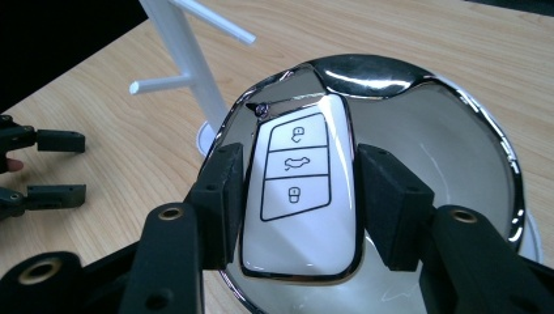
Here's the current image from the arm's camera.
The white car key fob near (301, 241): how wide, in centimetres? Somewhere near 3.7 cm.
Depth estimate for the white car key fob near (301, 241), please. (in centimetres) The depth is 9.0 cm.
